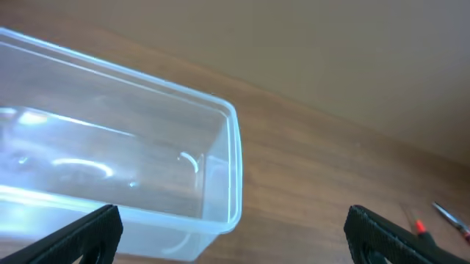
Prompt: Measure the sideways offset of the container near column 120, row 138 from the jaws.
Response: 0.160 m to the left

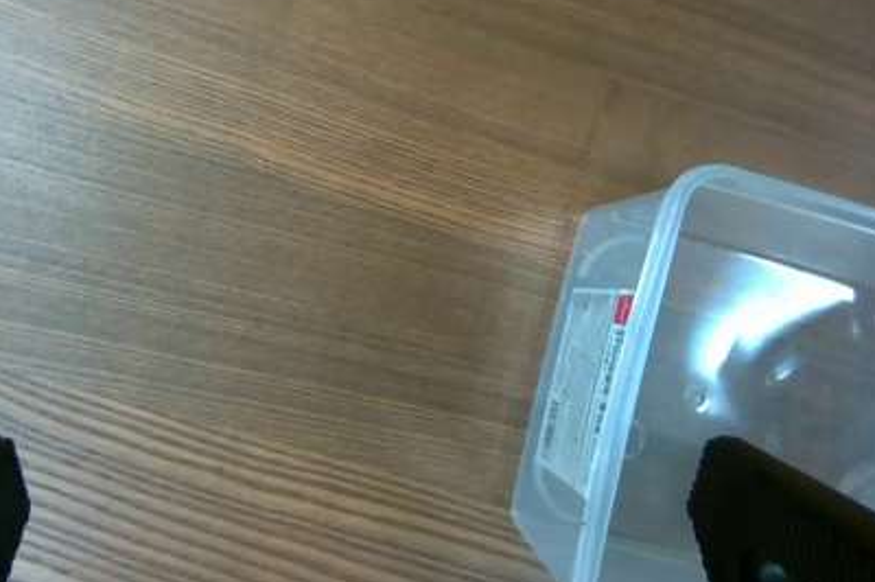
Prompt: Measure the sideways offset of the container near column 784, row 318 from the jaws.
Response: 0.221 m to the right

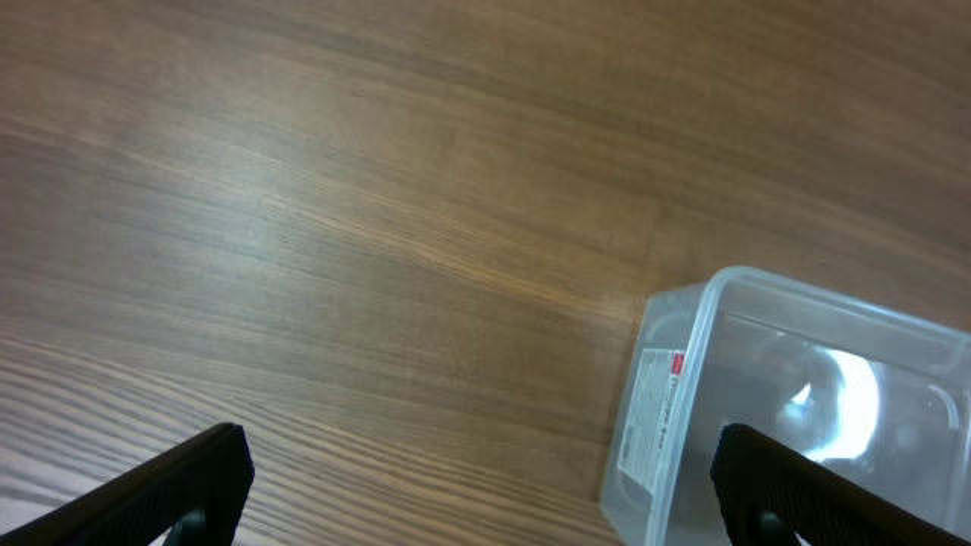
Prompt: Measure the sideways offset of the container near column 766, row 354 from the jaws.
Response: 0.212 m to the right

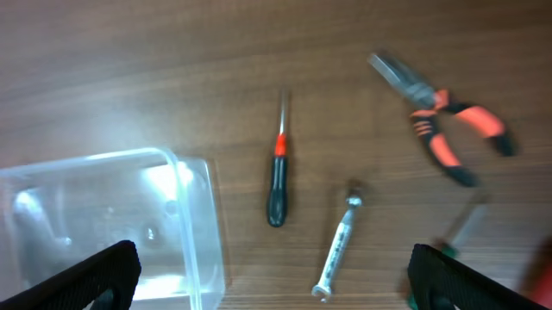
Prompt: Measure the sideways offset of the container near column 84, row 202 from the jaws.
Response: 0.240 m to the left

